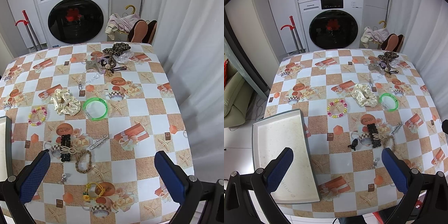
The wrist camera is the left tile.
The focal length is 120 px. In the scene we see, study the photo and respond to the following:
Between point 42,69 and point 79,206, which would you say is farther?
point 42,69

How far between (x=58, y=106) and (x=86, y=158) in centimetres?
16.6

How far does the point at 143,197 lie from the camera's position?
27.0 centimetres

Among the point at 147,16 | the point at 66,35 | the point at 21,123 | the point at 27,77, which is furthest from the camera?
the point at 66,35

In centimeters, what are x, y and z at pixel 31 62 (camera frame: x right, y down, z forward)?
(-37.7, -24.3, 46.7)

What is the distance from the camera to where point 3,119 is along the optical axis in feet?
1.046

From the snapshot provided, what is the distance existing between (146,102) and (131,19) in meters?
0.774

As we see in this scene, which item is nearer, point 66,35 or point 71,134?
point 71,134

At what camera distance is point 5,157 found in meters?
0.249

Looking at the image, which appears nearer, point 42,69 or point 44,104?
point 44,104

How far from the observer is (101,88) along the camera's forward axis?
16.43 inches

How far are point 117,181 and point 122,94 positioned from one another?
0.896 feet

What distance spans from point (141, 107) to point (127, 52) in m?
0.262

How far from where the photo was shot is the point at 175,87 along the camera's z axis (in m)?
0.637

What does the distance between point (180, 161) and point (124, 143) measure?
0.193m

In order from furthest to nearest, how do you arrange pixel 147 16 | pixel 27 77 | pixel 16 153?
pixel 147 16
pixel 27 77
pixel 16 153

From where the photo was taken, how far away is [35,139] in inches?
12.70

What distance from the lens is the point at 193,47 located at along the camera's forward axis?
416mm

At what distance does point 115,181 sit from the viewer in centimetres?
29.1

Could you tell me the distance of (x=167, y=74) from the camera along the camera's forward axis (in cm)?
67.7

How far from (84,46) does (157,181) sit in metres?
0.611

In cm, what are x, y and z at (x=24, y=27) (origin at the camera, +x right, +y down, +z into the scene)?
(-78.3, -80.5, 72.5)

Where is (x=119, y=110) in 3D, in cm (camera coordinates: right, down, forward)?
(2.3, -0.4, 38.5)
